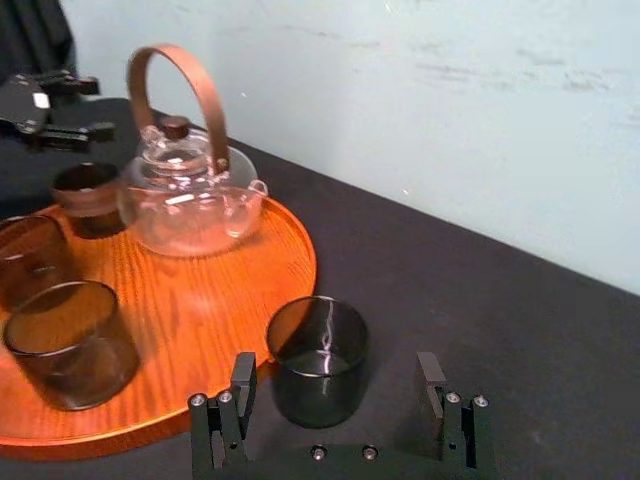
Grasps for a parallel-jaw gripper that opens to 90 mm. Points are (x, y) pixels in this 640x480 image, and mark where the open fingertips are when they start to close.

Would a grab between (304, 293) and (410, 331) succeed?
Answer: No

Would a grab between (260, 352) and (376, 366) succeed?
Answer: Yes

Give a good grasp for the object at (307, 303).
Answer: [[252, 361], [382, 362]]

